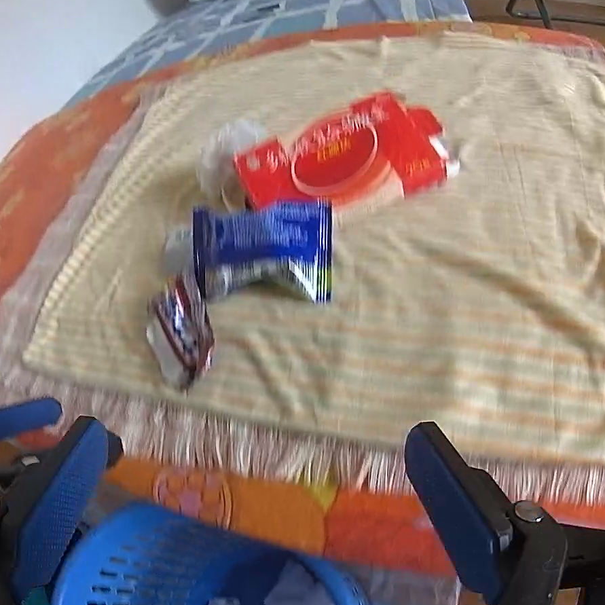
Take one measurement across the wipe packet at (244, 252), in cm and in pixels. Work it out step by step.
Real size ≈ 9.4 cm
Edges: (193, 252), (331, 252)
Size in the image = 331 - 193 = 138 px
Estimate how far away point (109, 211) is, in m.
0.405
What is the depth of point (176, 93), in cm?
52.2
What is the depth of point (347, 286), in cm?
25.5
